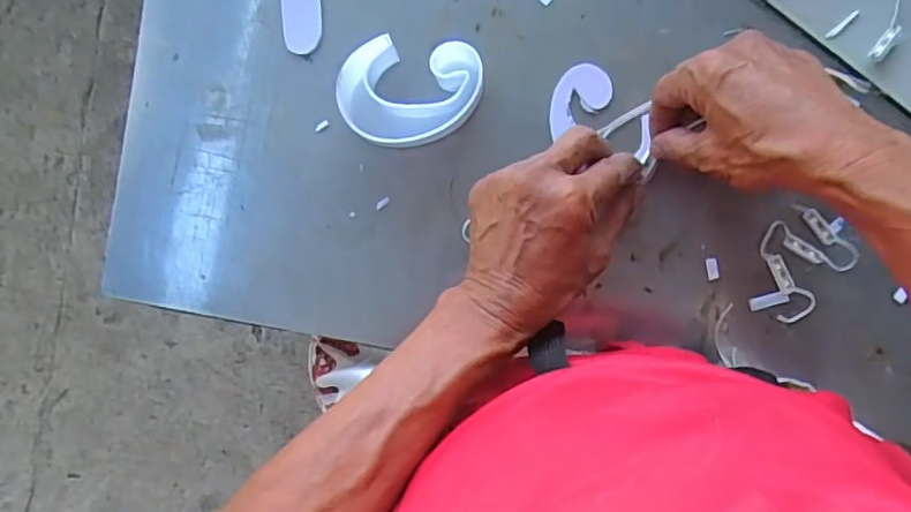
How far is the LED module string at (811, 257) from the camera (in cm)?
44.2
